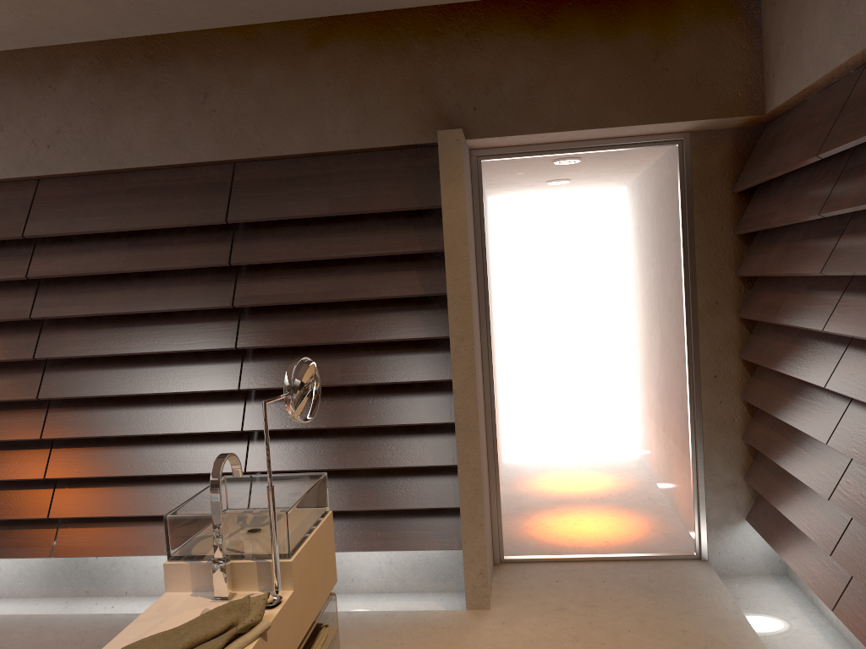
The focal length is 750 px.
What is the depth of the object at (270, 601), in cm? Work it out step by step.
Endpoints: (247, 594), (280, 603)
True size ≈ 8.5 cm
Apparent size = sqrt((280 - 247)^2 + (603 - 594)^2) = 34 px
Distance from the camera = focal length * true size / apparent size = 750 * 8.5 / 34 = 187.5 cm
